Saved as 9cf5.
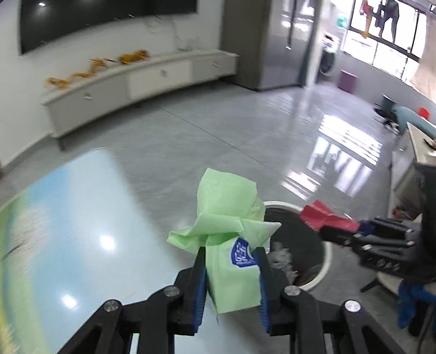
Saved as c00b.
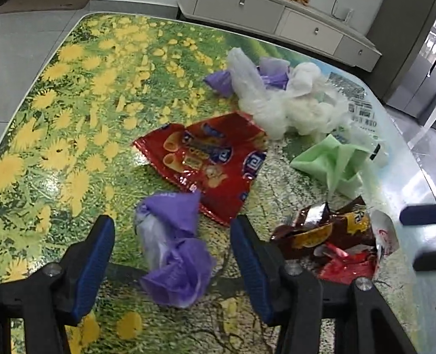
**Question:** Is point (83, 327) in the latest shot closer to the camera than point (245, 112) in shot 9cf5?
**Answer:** yes

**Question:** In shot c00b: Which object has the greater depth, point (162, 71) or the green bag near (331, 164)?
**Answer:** point (162, 71)

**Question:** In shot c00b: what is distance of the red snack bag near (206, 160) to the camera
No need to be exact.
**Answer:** about 16 cm

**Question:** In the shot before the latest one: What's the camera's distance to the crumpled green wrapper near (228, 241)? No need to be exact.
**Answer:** about 11 cm

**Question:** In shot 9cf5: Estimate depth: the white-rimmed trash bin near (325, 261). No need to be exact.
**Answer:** about 39 cm

